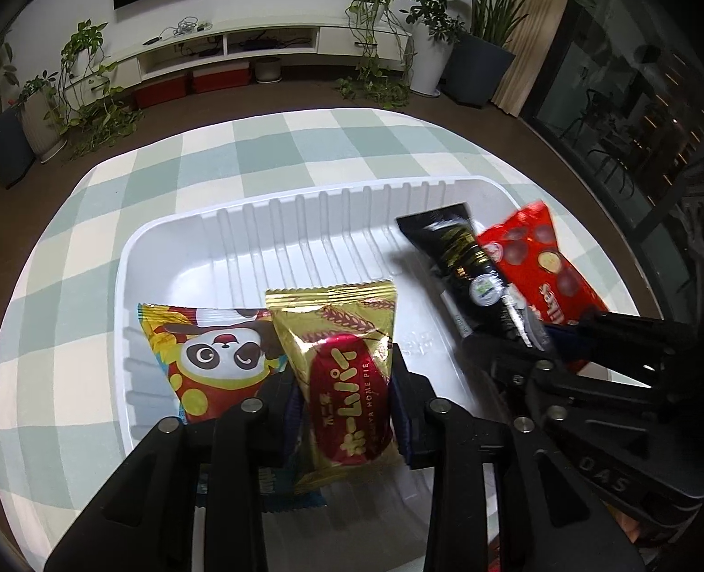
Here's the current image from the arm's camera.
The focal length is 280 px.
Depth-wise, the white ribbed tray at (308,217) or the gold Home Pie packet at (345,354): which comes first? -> It's the gold Home Pie packet.
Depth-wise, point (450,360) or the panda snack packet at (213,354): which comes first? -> It's the panda snack packet at (213,354).
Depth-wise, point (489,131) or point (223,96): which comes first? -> It's point (223,96).
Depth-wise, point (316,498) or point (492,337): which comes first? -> It's point (316,498).
